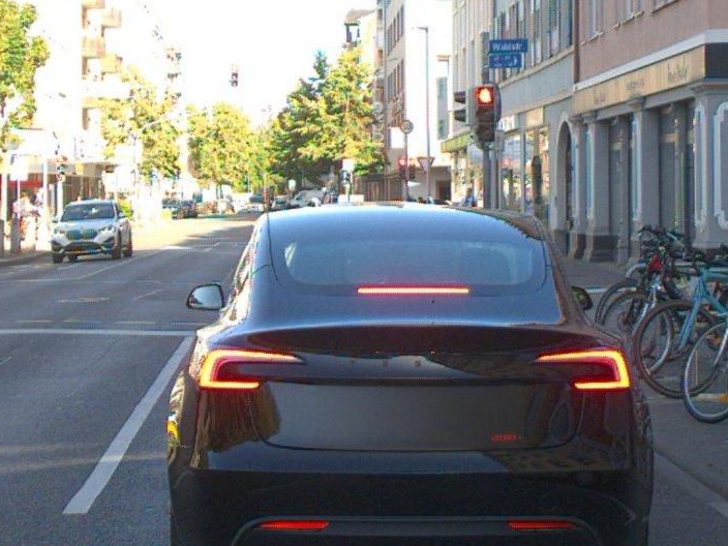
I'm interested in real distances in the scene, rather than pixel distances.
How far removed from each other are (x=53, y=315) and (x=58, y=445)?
1143cm

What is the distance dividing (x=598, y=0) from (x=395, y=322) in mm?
33220

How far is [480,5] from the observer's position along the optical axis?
59082mm

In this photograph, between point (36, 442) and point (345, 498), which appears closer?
point (345, 498)

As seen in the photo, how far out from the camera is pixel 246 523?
574cm

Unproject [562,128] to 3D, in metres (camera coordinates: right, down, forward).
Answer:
(5.05, -3.51, 42.47)

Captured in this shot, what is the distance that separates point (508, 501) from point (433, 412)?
38cm

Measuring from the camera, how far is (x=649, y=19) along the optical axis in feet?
104

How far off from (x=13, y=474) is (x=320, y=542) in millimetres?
4040

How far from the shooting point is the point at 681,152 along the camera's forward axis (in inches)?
1191

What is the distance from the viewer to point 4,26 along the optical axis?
44417 millimetres

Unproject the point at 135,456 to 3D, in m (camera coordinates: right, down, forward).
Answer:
(-1.36, 1.04, 9.99)

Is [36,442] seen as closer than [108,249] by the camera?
Yes

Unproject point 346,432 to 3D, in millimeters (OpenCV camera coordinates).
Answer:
(-58, 520, 5758)

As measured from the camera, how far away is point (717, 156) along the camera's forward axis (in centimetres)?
2734

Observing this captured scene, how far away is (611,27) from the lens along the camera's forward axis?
35.6m

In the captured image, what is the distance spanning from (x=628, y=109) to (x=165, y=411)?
2356 centimetres

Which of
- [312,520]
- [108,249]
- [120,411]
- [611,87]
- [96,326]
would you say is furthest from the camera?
[108,249]

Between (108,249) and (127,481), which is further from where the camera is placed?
(108,249)

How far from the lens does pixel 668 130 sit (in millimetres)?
32390

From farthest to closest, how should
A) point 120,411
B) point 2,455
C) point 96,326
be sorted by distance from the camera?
point 96,326
point 120,411
point 2,455

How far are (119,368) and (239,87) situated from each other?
165ft

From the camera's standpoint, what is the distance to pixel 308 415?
577cm
